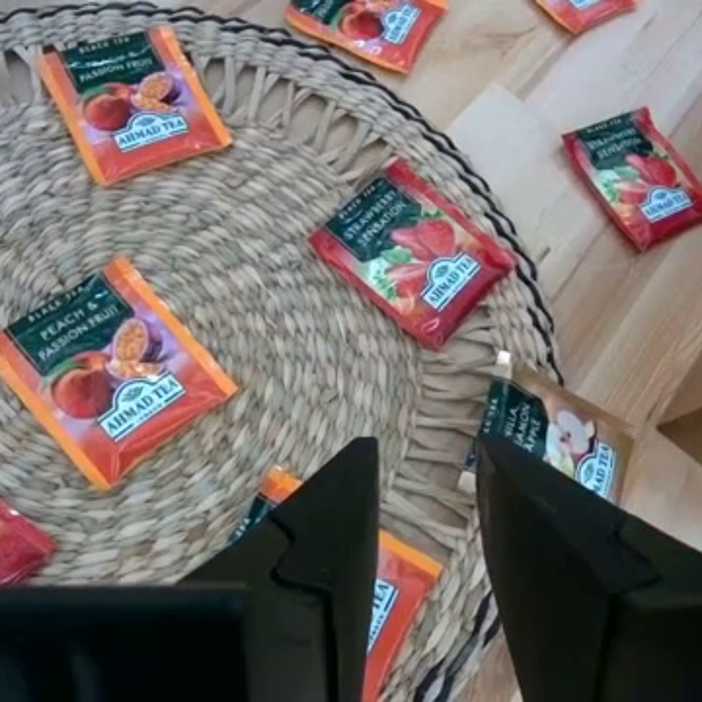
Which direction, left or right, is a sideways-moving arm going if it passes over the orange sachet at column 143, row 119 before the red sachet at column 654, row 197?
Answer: right
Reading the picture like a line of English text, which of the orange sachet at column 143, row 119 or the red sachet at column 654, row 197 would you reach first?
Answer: the orange sachet
